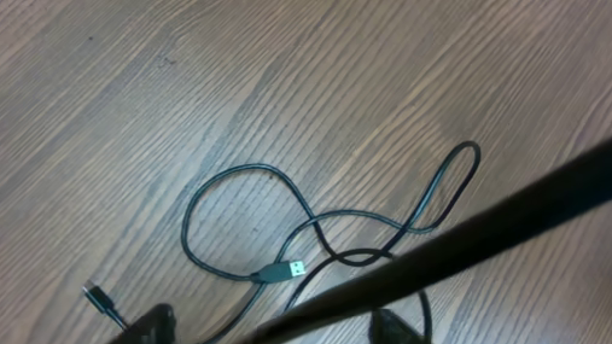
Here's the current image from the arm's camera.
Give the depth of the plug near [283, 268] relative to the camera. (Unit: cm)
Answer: Approx. 33.8 centimetres.
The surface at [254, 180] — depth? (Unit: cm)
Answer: Approx. 36.2 centimetres.
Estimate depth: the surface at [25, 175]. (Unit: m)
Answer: Approx. 0.324 metres.
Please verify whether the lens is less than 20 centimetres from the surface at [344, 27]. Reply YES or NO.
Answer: NO.
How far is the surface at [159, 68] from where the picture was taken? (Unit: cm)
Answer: Approx. 36.7 centimetres.
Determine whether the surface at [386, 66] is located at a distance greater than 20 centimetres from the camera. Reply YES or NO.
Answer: YES.
